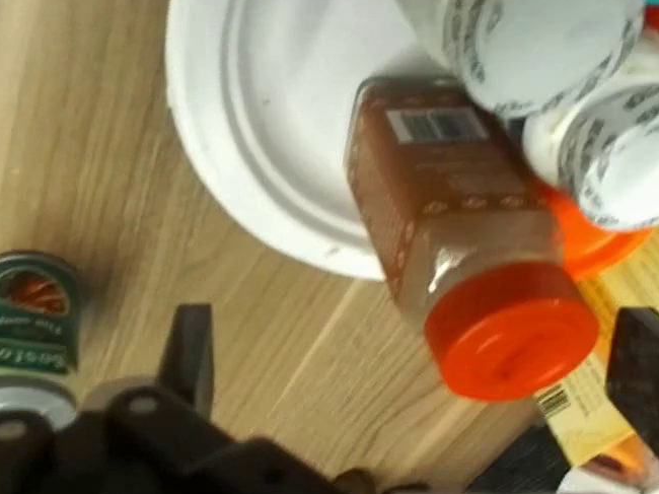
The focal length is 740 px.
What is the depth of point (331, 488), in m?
0.090
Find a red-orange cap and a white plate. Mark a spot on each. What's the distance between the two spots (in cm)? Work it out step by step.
Red-orange cap: pixel (511, 329), depth ≈ 19.0 cm
White plate: pixel (286, 24), depth ≈ 23.5 cm
Difference in the image plane ≈ 10.6 cm
Depth difference = 23.5 - 19.0 = 4.5 cm
Straight-line distance = √(difference in the image plane² + depth difference²) = √(10.6² + 4.5²) = 11.5 cm
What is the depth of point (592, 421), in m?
0.315
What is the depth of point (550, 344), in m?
0.196
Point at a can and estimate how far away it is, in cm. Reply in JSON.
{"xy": [20, 319], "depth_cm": 26.4}
